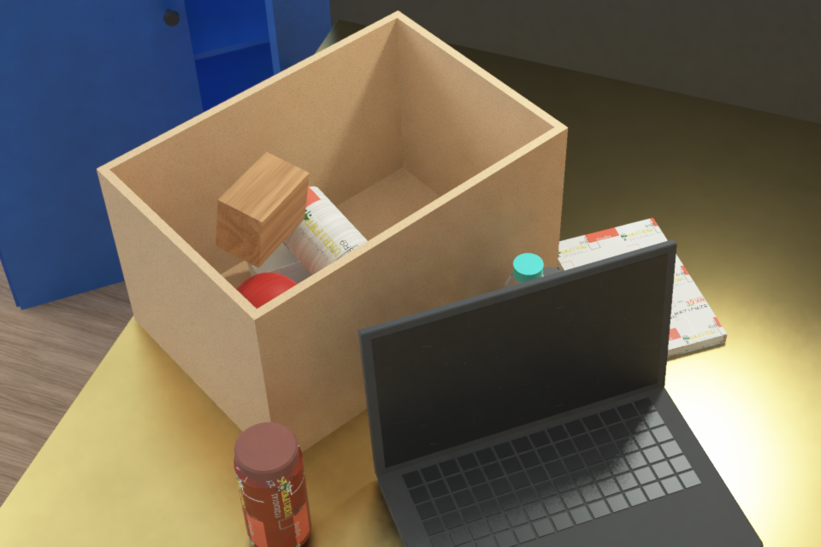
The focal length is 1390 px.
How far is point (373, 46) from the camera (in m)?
1.496
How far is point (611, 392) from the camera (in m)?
1.382
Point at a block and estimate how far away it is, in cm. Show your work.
Location: (262, 208)
Edges: (223, 249), (299, 168)
Apparent span = sqrt((299 - 223)^2 + (249 - 168)^2) = 111 px
Physical span: about 10.9 cm
Distance = focal length * physical span / apparent span = 1390 * 10.9 / 111 = 136.5 cm
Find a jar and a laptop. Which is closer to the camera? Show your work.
Jar: pixel (272, 485), depth: about 120.9 cm
Laptop: pixel (544, 418), depth: about 137.0 cm
Compare the depths: 120.9 < 137.0
Closer: jar
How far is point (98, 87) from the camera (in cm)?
240.5
